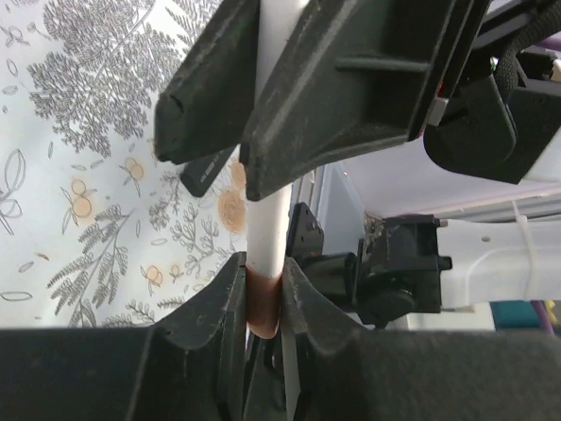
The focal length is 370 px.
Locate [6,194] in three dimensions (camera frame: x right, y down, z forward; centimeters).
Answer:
(-12.5, -0.7, 16.3)

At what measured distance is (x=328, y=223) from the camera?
1.734ft

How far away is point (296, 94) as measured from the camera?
0.235 feet

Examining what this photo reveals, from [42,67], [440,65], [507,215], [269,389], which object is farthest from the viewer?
[507,215]

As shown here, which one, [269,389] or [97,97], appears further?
[269,389]

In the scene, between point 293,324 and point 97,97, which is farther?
point 97,97

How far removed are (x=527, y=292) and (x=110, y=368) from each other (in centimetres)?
34.3

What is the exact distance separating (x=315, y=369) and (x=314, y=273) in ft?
1.083

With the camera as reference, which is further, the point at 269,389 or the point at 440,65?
the point at 269,389

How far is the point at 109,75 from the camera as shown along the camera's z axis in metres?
0.230

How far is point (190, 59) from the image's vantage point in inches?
2.95

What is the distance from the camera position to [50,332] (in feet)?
0.106

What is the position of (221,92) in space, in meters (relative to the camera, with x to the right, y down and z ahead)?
(-0.013, -0.026, 0.082)

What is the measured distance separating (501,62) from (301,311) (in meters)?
0.166

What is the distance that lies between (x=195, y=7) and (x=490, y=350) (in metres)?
0.370

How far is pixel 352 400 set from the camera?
3.7 cm

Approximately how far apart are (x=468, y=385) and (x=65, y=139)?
0.217 m

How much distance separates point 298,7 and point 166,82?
225mm

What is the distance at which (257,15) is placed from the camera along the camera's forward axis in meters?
0.082

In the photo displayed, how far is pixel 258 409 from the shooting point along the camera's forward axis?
0.982 ft

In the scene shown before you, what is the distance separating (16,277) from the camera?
16.0 cm

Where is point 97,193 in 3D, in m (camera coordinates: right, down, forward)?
(-0.104, -0.009, 0.206)

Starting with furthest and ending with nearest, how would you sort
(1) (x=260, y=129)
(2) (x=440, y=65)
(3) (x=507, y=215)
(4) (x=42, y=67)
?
(3) (x=507, y=215)
(4) (x=42, y=67)
(2) (x=440, y=65)
(1) (x=260, y=129)
